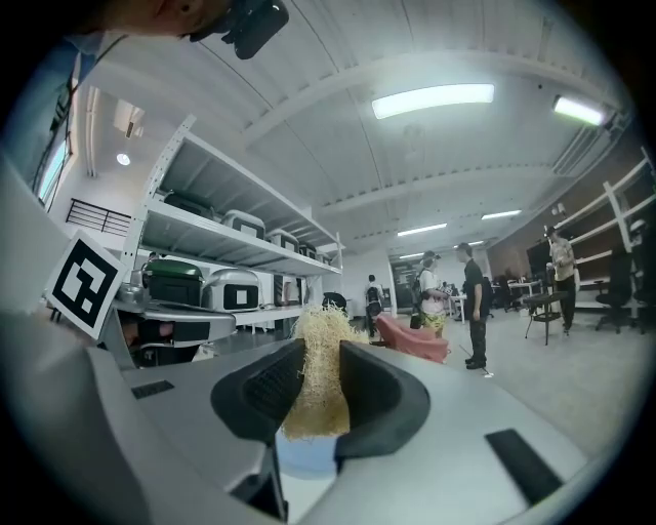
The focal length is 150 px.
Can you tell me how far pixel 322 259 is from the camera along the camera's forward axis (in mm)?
1844

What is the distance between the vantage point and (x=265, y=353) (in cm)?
8.0

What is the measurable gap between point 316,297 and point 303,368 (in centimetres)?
216.0

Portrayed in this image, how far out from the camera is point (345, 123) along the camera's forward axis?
1.367m

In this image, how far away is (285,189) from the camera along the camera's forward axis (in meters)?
2.305

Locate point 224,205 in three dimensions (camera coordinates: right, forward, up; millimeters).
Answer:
(-807, 1084, 490)

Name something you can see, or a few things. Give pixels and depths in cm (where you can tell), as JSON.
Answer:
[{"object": "plate", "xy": [305, 455]}, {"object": "sponge", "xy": [319, 384], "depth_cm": 10.1}]

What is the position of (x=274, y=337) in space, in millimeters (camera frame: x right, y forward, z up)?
(-1219, 3461, -1744)

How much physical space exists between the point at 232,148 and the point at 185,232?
4.839 feet

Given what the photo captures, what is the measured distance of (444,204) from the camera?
2.850 metres

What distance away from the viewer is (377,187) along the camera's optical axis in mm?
2477

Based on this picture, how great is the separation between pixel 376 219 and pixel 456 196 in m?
1.889

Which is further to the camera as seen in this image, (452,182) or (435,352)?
(452,182)

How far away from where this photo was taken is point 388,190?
2453 millimetres

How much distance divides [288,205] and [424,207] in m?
3.264

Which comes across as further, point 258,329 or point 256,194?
point 258,329

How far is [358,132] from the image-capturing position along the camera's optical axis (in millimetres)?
1483

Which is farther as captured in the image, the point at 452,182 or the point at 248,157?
the point at 452,182
